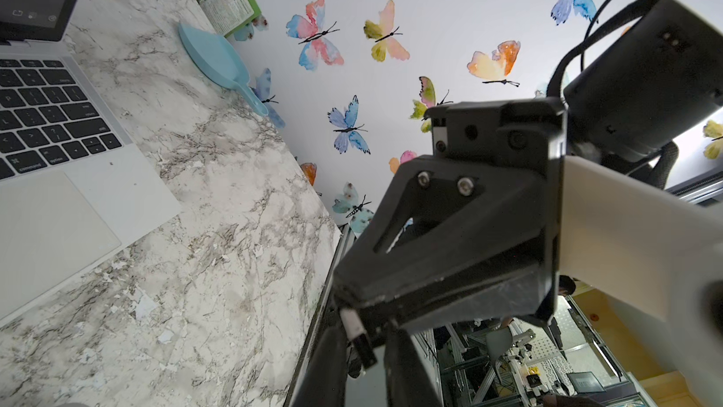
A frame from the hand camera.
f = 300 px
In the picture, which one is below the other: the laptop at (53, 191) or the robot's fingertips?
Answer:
the robot's fingertips
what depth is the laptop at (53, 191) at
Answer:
approximately 265 mm
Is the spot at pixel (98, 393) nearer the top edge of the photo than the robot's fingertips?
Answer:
no
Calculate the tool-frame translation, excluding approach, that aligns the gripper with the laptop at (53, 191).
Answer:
left: 279 mm, down: 45 mm
